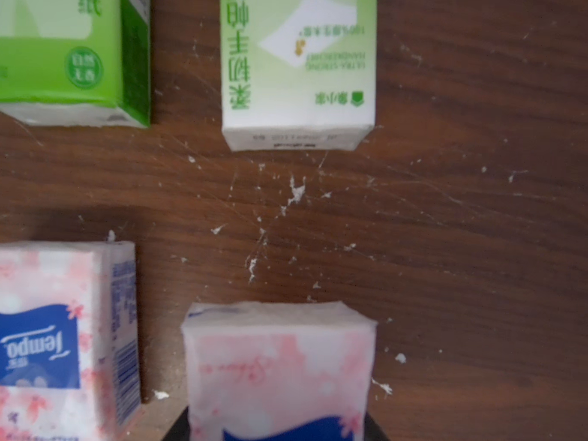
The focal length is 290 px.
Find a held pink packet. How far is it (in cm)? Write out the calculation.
Pixel: (275, 390)
Endpoints: (188, 407), (366, 407)
Apparent size = 366 - 188 = 178 px
Real size ≈ 4.4 cm
Depth = focal length * real size / apparent size = 290 * 4.4 / 178 = 7.2 cm
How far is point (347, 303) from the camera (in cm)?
13.5
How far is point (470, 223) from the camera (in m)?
0.132
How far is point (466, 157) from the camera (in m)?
0.130
